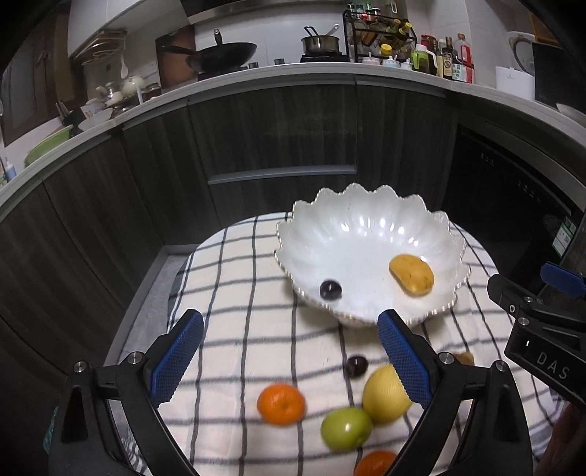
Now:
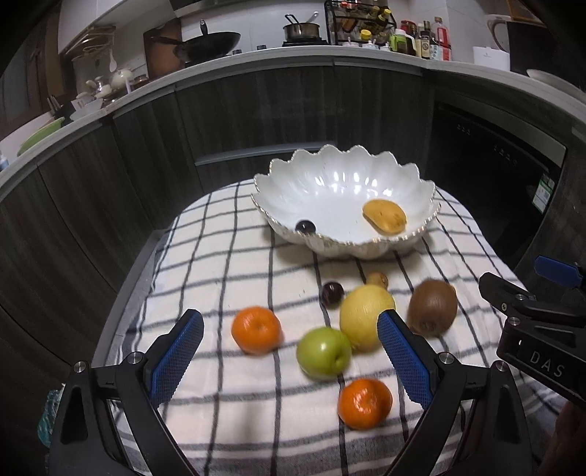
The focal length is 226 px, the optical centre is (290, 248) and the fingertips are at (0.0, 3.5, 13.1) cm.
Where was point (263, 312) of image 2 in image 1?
[289, 390]
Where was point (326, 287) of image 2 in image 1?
[351, 361]
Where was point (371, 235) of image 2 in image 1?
[397, 297]
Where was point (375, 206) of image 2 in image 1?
[403, 264]
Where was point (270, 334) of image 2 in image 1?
[296, 412]
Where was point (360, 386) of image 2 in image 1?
[376, 458]
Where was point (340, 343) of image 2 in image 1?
[362, 425]
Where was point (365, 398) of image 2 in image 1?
[380, 470]
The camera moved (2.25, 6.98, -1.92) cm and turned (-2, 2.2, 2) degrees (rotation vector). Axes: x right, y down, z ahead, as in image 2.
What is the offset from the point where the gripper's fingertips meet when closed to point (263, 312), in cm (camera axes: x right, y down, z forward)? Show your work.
Match in image 1: (289, 390)
Lens distortion: too large to triangulate
Depth: about 20.7 cm
Right of the camera: about -2.6 cm
Down from the camera: about 6.0 cm
From the fingertips = (right, down, depth) - fingertips = (-2.6, 6.0, 20.7) - (0.0, 3.5, 13.1) = (-2.6, 2.5, 7.6) cm
Would the fingertips close on that exact spot? no
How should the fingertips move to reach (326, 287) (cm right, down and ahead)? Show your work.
Match in image 1: (351, 361)
Lens distortion: too large to triangulate
Depth: about 23.9 cm
Right of the camera = (x - centre x) * depth / focal length = (326 - 290) * 23.9 / 226 = 3.8 cm
Down from the camera = (y - centre y) * depth / focal length = (287 - 248) * 23.9 / 226 = 4.1 cm
From the fingertips = (right, down, depth) - fingertips = (3.8, 4.1, 23.9) - (0.0, 3.5, 13.1) = (3.8, 0.6, 10.8) cm
Would the fingertips close on that exact spot? no
